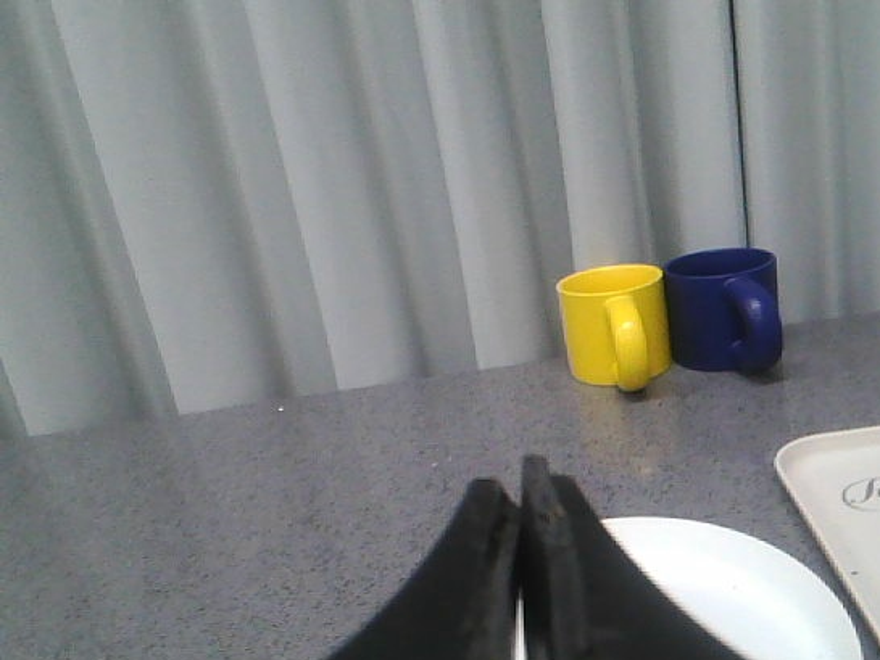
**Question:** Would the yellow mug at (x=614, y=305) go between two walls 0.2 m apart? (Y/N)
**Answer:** Y

